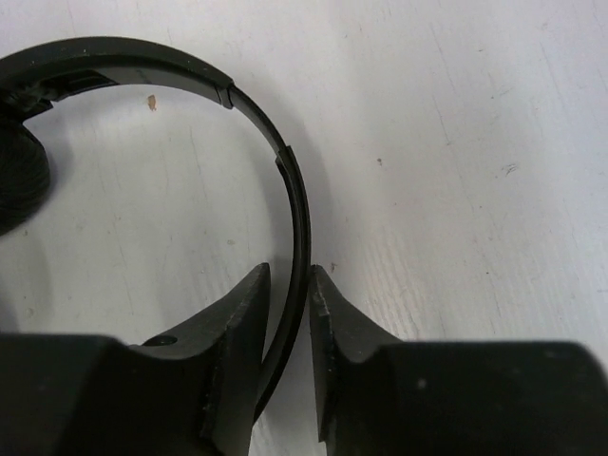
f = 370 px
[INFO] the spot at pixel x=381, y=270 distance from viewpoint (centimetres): 14.4
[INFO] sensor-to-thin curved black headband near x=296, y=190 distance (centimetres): 13.7
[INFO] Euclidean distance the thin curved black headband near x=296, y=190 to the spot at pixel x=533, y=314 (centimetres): 10.0
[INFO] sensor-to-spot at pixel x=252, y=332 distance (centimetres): 11.3
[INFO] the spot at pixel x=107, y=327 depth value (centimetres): 15.0
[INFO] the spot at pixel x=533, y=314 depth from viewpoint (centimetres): 13.9
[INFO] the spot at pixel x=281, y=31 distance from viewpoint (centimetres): 15.2
